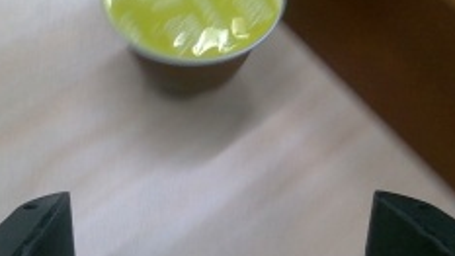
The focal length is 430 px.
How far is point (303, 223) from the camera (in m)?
0.14
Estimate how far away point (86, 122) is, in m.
0.15
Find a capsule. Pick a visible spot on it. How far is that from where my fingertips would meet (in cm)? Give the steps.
Where the fingertips would meet: at (214, 219), depth ≈ 11.4 cm
Capsule: at (194, 6), depth ≈ 12.5 cm
Ahead = object depth − fingertip depth = 12.5 − 11.4 = 1.1 cm
Right of the fingertips ≈ -0.5 cm
Down from the fingertips ≈ -6.2 cm
Total distance = √(ahead² + right² + down²) = √(1.1² + (-0.5)² + (-6.2)²) = 6.3 cm
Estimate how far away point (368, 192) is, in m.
0.15
